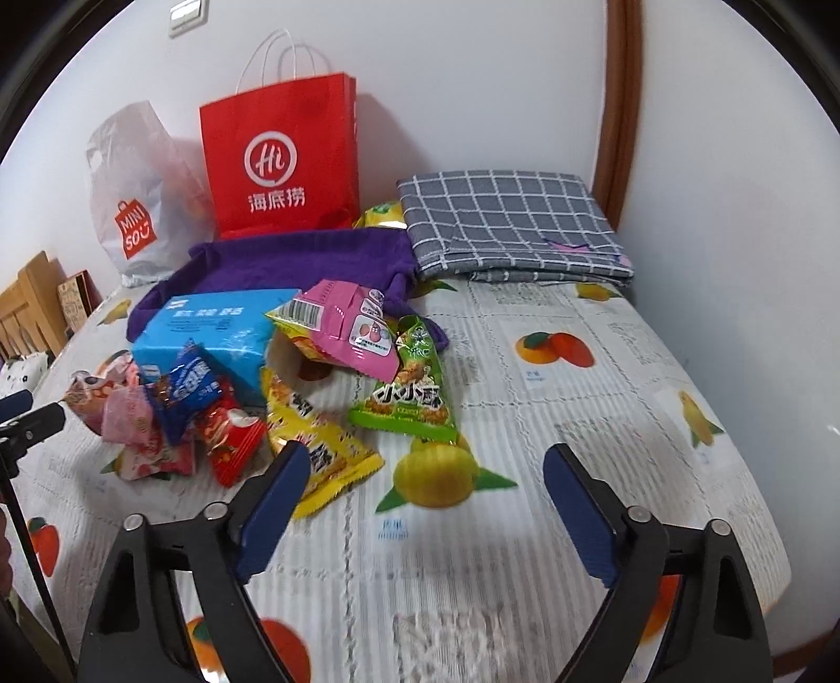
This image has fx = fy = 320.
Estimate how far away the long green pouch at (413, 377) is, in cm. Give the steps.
True size ~ 7.0 cm
Edges: (401, 433), (424, 329)
Apparent size = sqrt((424 - 401)**2 + (433 - 329)**2) = 107 px
Distance = focal length * true size / apparent size = 320 * 7.0 / 107 = 20.9 cm
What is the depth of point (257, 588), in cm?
12.8
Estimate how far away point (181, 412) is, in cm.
17.3
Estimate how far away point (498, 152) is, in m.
0.483
